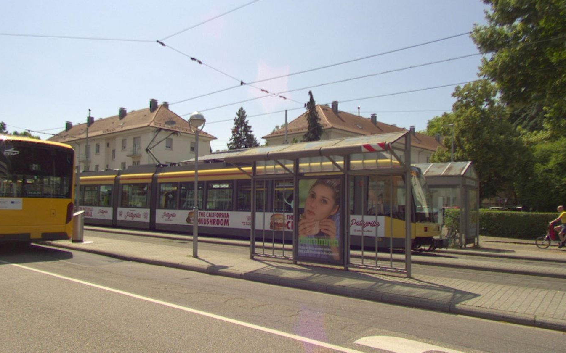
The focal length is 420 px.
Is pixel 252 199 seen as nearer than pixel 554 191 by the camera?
Yes

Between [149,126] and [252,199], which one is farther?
[149,126]

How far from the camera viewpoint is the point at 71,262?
1050 cm

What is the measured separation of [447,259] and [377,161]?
11.6 ft

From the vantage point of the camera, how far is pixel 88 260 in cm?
1093

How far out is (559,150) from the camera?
3949 cm

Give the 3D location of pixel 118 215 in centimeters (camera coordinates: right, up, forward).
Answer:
(-883, -206, 2173)

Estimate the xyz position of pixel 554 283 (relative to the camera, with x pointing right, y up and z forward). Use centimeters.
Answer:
(540, -210, 898)

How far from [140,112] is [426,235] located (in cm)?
5234

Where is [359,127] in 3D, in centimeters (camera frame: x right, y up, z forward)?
(1002, 640, 5793)

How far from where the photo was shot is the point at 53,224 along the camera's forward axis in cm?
1161

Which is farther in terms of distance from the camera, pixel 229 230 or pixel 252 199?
pixel 229 230

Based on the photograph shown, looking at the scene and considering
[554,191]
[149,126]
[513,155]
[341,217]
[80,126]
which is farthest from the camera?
[80,126]

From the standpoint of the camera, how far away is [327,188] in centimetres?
922

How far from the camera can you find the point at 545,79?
15.2 metres

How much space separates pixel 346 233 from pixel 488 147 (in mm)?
38583

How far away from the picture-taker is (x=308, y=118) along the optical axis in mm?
48301

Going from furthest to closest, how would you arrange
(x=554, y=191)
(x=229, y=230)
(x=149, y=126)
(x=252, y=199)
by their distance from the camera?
(x=149, y=126) > (x=554, y=191) > (x=229, y=230) > (x=252, y=199)

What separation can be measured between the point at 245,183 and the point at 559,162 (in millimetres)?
33324

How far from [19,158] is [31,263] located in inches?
115

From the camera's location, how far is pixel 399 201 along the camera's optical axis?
43.6 ft

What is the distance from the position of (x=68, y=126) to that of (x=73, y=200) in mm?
64917

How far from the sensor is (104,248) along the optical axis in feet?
41.4
